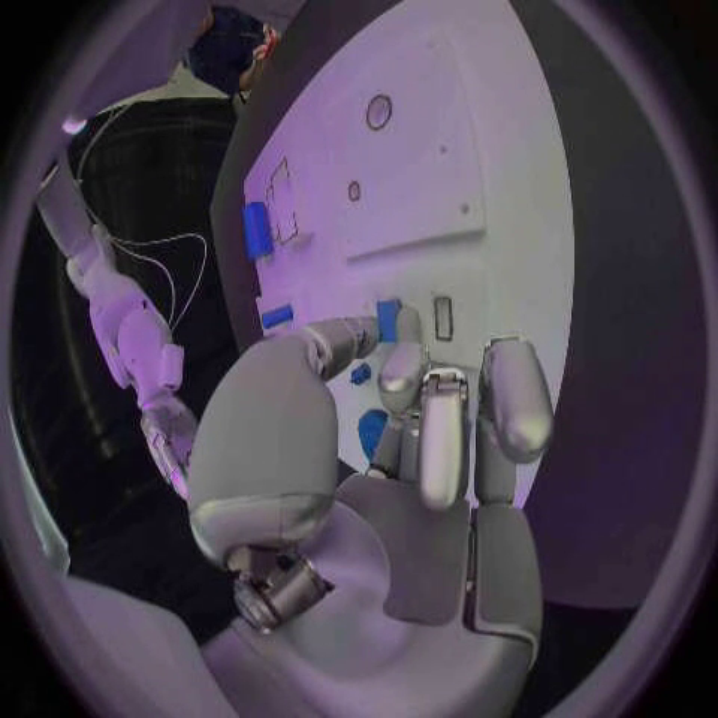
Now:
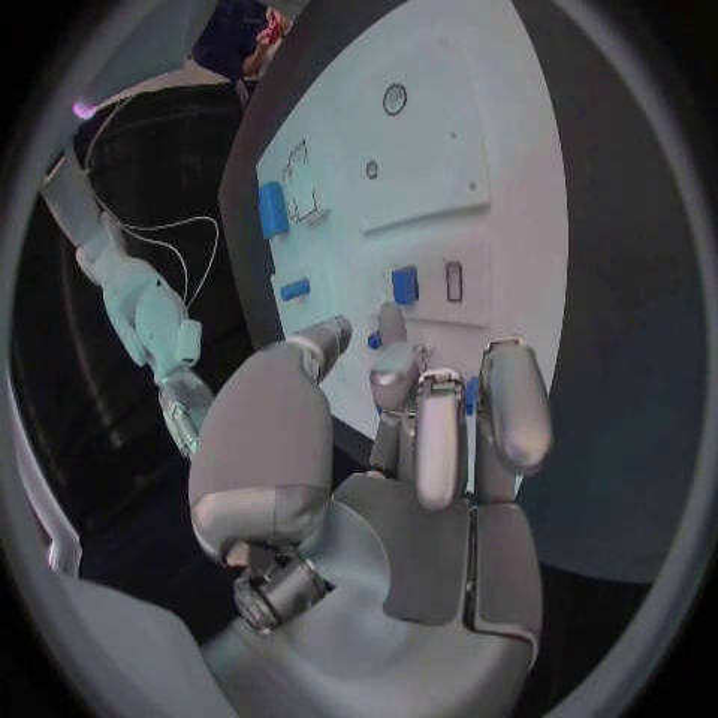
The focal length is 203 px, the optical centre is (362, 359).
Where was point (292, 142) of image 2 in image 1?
[275, 160]
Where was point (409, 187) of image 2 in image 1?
[394, 211]
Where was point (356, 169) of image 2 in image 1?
[338, 190]
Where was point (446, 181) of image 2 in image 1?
[435, 204]
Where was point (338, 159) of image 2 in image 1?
[321, 179]
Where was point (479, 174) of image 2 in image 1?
[473, 195]
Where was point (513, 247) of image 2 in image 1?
[511, 279]
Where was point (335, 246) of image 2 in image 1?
[318, 272]
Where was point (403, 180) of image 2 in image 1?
[387, 202]
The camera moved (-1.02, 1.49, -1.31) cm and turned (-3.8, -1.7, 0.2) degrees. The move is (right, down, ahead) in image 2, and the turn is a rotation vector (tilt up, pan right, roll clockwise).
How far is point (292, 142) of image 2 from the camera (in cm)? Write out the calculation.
Same point in image 1: (275, 160)
Lens distortion: too large to triangulate
Estimated depth ≈ 18.7 cm
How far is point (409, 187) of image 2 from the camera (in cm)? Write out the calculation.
Same point in image 1: (394, 211)
Lens distortion: too large to triangulate
Estimated depth ≈ 12.7 cm
